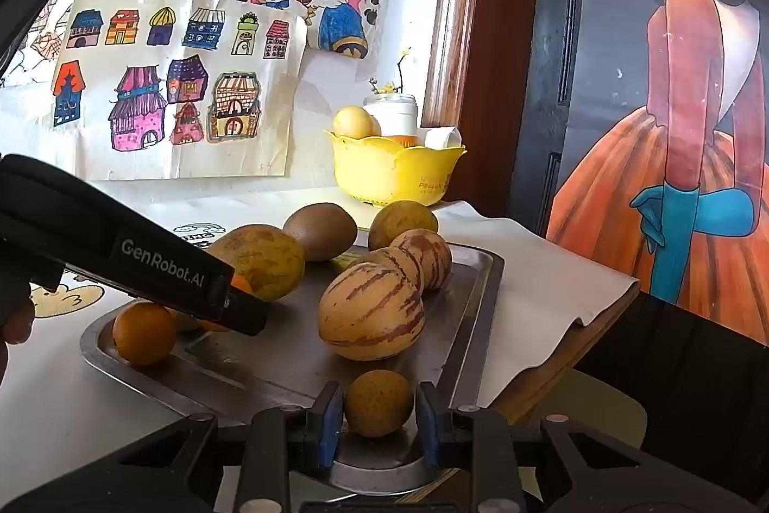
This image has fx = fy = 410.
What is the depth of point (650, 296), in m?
0.657
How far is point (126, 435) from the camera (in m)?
0.140
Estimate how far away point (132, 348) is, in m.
0.170
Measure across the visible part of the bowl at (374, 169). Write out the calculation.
Real span ≈ 16.6 cm
Edges: (334, 165), (450, 179)
Span in the image = √((450 − 334)² + (179 − 165)²) = 117 px
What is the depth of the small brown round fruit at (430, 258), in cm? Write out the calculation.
Real span ≈ 4.6 cm
Edges: (409, 231), (446, 280)
Span in the image = √((446 − 409)² + (280 − 231)²) = 61 px
Depth = focal length × real span ÷ span in the image = 410 × 4.6 ÷ 61 = 30.9 cm
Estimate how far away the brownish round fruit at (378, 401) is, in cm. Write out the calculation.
Real span ≈ 2.5 cm
Edges: (378, 369), (378, 437)
Span in the image = 437 − 369 = 68 px
Depth = focal length × real span ÷ span in the image = 410 × 2.5 ÷ 68 = 15.1 cm
